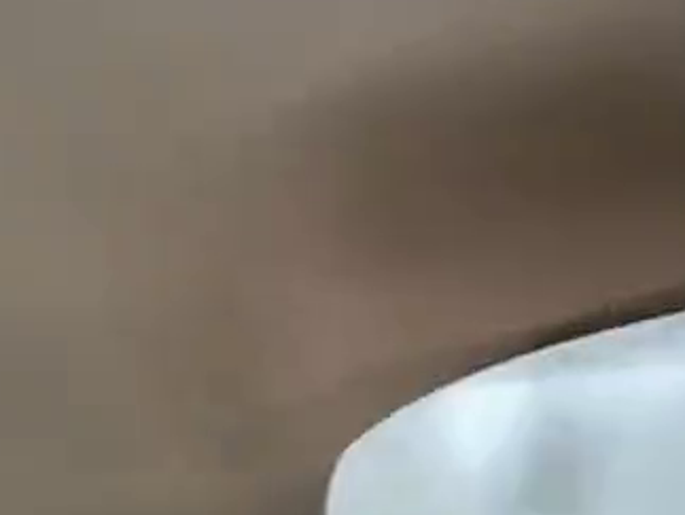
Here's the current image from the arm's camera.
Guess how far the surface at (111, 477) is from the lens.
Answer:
18.4 cm.
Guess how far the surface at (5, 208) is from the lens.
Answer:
16.5 cm.
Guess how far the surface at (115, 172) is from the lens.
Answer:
15.7 cm.
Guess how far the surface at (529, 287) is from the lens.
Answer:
14.7 cm.
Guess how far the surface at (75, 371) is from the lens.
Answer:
17.5 cm.
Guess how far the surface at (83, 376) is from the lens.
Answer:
17.5 cm.
